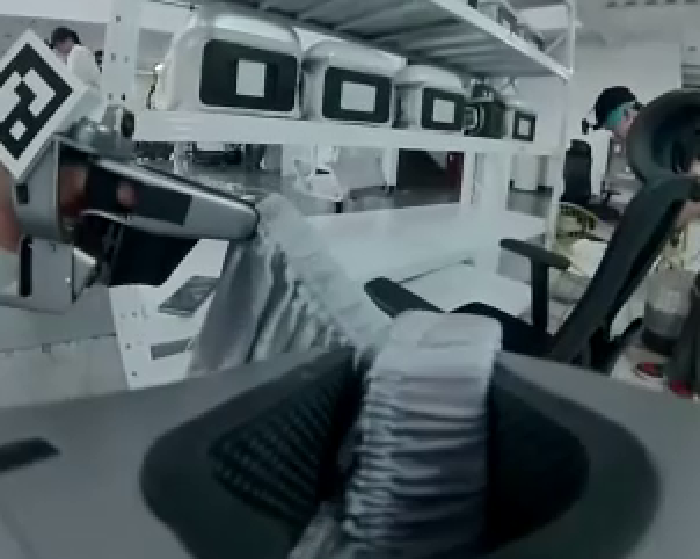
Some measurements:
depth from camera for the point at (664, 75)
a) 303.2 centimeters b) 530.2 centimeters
a
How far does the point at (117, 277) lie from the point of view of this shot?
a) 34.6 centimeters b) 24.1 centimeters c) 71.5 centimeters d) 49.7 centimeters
b
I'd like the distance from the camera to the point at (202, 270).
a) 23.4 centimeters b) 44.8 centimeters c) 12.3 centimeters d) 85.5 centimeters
d
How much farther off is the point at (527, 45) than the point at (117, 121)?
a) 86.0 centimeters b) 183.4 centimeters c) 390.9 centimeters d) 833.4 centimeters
a
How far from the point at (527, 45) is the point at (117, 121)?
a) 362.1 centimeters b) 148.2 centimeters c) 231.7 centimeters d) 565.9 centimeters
b
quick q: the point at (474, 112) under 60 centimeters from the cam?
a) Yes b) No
b
